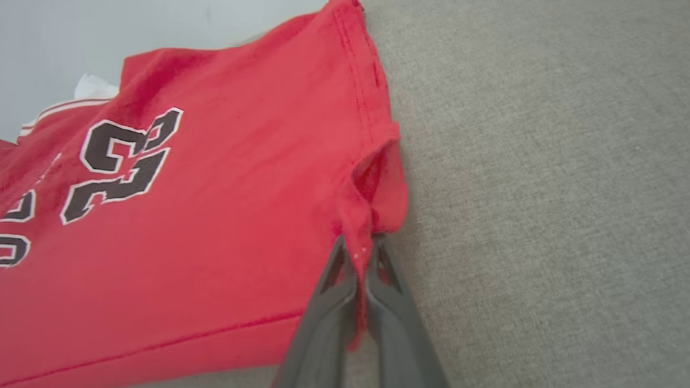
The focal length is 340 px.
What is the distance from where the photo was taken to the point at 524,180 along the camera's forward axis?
5.90 inches

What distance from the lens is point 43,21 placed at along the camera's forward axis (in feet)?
1.721

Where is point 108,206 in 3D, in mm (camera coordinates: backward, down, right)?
(-233, 9, -157)

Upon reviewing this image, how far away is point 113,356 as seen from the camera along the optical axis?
0.519 ft

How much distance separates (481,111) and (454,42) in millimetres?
78

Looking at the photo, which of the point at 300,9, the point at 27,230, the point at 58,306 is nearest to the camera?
the point at 58,306

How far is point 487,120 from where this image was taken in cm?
17.9

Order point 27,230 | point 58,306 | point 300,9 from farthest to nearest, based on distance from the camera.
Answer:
point 300,9
point 27,230
point 58,306

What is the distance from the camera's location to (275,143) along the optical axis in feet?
0.724

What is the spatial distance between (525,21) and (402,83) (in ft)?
0.319

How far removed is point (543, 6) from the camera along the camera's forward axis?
23.6 cm

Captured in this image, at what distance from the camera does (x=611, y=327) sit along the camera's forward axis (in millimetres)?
106

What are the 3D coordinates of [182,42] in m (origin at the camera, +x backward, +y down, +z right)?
(-0.560, -0.232, -0.248)

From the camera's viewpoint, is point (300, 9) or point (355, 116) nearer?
point (355, 116)

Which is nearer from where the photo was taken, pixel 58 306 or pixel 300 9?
pixel 58 306

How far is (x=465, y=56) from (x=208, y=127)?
0.606ft

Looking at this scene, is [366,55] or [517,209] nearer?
[517,209]

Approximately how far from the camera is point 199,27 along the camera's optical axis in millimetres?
548

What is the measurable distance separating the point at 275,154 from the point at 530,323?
16.6 cm

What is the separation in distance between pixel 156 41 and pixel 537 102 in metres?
0.573

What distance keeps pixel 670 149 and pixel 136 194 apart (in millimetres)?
298

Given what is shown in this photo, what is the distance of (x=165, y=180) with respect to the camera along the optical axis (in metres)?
0.230

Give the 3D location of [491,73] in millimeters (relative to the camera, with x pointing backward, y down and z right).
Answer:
(-203, -73, 89)
